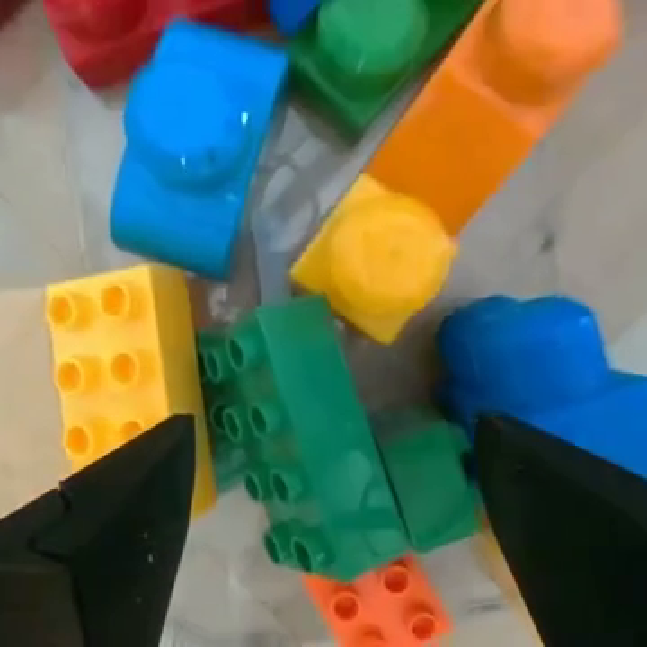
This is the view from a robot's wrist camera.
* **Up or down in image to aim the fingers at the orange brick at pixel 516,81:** up
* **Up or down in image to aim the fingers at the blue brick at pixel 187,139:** up
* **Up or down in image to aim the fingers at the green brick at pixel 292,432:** down
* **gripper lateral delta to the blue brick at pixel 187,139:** left by 30 millimeters
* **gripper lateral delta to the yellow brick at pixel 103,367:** left by 53 millimeters
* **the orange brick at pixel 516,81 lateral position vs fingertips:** right by 45 millimeters
